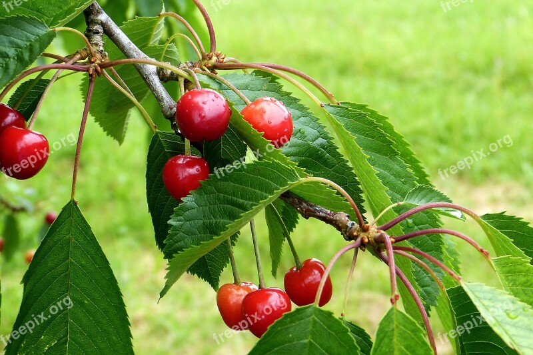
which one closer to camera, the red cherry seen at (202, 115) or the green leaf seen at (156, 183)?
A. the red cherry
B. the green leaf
A. the red cherry
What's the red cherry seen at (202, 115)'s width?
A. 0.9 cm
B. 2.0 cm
B. 2.0 cm
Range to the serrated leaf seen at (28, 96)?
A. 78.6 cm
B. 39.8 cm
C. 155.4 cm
B. 39.8 cm
